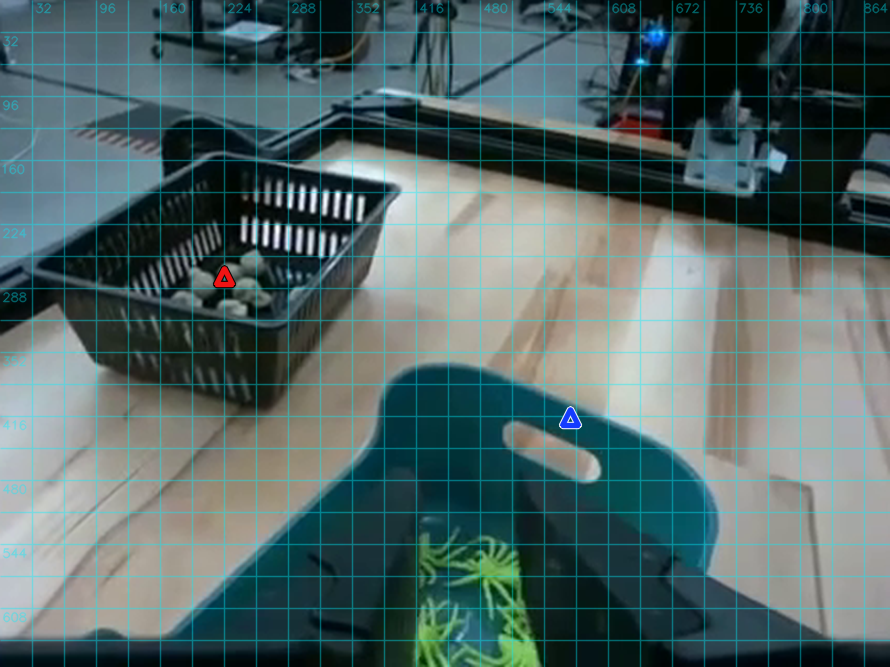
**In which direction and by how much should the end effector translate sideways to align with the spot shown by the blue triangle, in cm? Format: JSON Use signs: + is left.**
{"left_cm": -3.9}

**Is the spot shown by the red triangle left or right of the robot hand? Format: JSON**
{"estimate": "left"}

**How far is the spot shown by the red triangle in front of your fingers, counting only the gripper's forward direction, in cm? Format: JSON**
{"estimate_cm": 25.4}

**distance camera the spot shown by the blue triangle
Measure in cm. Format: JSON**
{"estimate_cm": 20.8}

